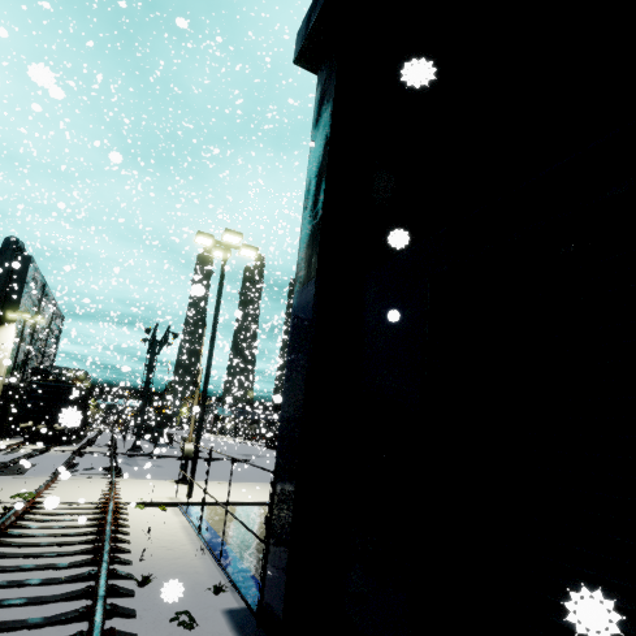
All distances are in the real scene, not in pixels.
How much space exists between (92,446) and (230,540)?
105 feet

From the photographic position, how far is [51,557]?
25.3 ft

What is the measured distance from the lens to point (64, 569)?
23.4 ft

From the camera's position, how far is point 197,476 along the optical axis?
23066 mm

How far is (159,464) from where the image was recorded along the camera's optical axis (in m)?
27.7

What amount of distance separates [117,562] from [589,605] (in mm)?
8297

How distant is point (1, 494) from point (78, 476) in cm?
577

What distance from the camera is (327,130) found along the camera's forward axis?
23.8ft

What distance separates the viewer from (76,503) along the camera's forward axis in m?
12.4

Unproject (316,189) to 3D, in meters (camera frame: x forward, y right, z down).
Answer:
(7.14, 0.00, -2.13)

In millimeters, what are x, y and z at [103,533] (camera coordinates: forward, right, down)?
(9089, -4715, 4785)

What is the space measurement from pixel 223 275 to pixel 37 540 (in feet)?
34.6

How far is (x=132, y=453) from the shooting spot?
104 feet

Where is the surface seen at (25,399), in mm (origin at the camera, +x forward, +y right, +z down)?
(44958, -30792, 8819)

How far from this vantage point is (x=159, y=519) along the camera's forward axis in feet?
38.5

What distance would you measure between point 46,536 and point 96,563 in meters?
2.51

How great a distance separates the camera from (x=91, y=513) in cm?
1127
